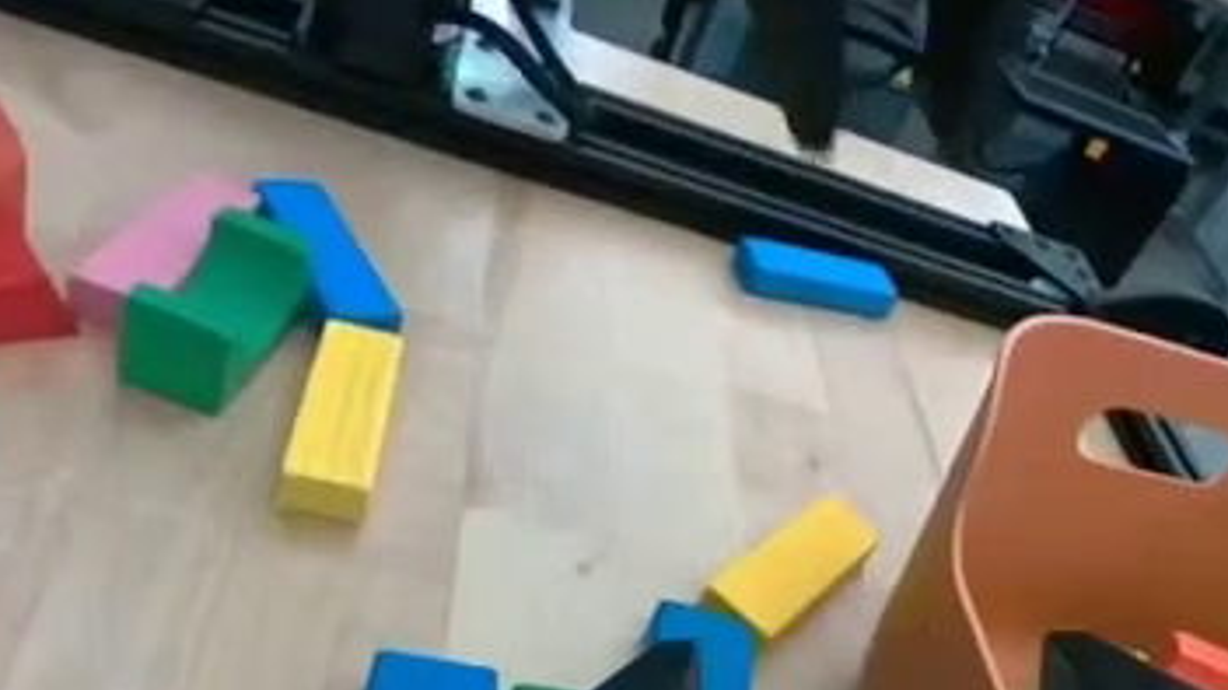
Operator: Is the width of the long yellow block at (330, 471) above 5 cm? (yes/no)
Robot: No.
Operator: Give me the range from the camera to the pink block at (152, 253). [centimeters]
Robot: 33.1
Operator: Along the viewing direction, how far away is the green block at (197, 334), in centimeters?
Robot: 30.2
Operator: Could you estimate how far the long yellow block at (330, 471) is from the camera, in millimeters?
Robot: 300
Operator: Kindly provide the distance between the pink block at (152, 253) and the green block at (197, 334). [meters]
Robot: 0.048
